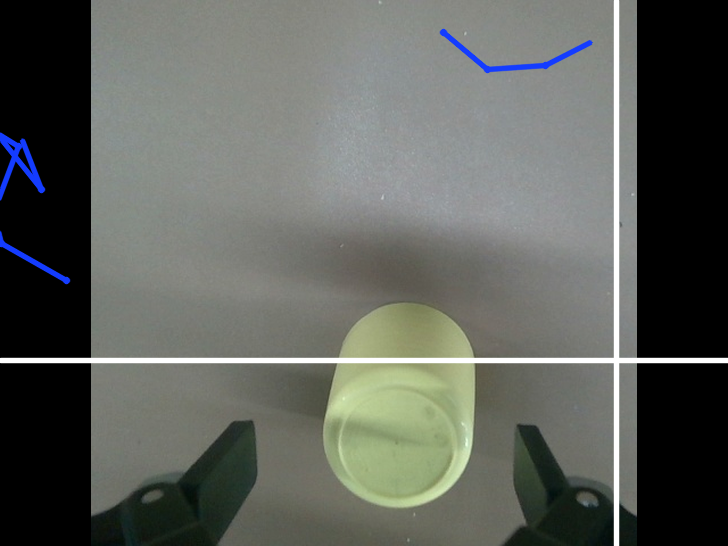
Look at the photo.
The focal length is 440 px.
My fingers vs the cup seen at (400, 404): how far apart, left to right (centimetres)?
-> Right: 0.5 cm
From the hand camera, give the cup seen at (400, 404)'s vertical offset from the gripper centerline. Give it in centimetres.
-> Up: 1.3 cm
